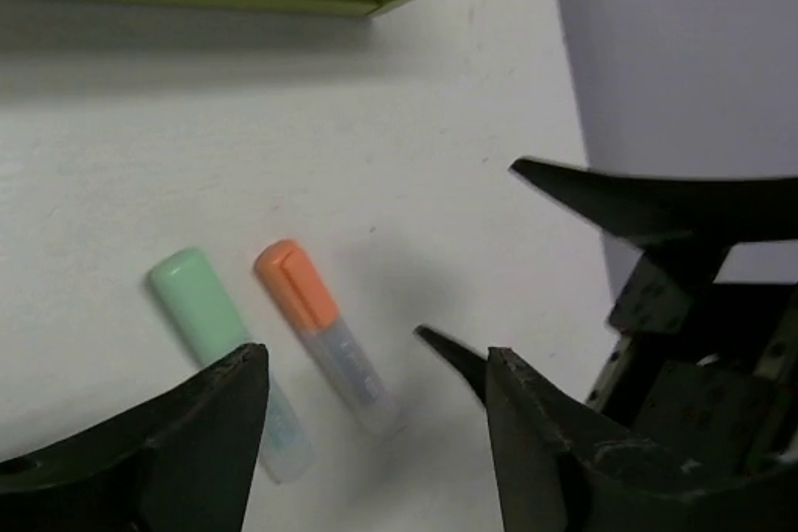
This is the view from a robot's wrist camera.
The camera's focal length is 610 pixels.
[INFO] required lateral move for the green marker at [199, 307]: left
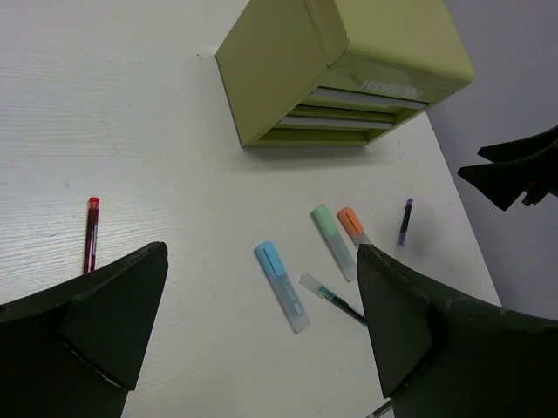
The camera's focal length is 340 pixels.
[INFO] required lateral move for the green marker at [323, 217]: right
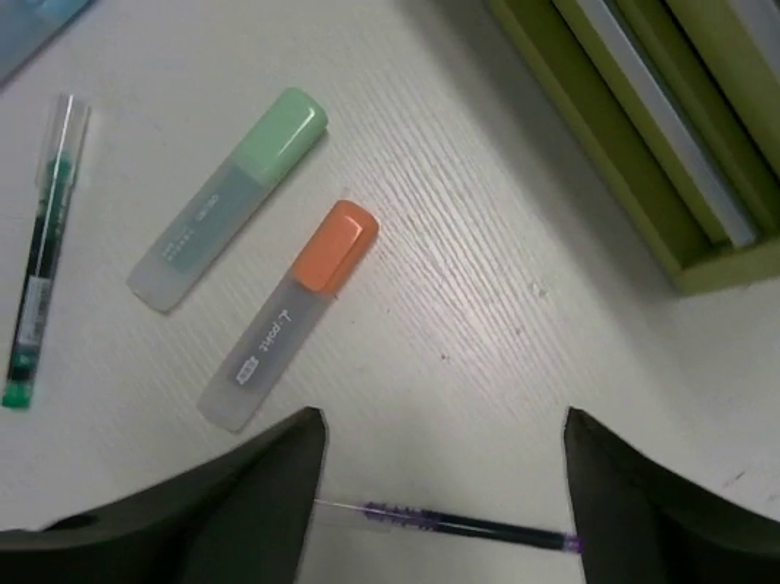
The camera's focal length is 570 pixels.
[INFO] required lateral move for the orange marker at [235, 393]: left
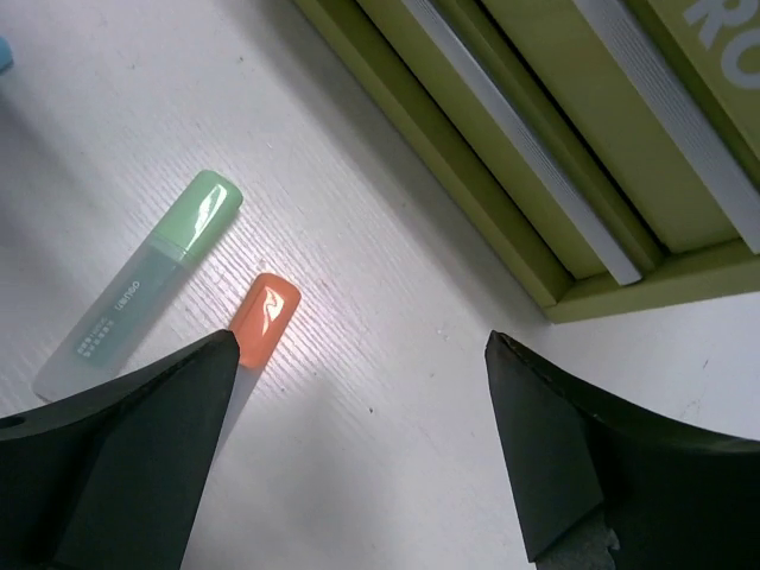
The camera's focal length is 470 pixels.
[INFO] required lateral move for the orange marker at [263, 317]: left
